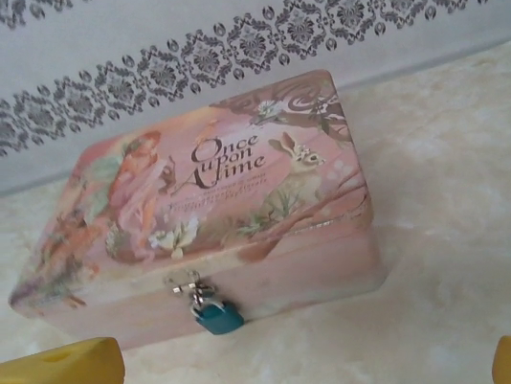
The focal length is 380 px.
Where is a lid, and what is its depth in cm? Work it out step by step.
Pixel: (207, 186)
Edges: (33, 250), (352, 143)
Apparent size = √((352 - 33)² + (250 - 143)²) = 336 px
Physical size ≈ 24.2 cm
Distance from the camera = focal length · physical size / apparent size = 380 · 24.2 / 336 = 27.4 cm
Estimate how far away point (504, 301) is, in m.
0.241
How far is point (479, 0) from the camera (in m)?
0.428
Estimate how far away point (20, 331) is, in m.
0.343
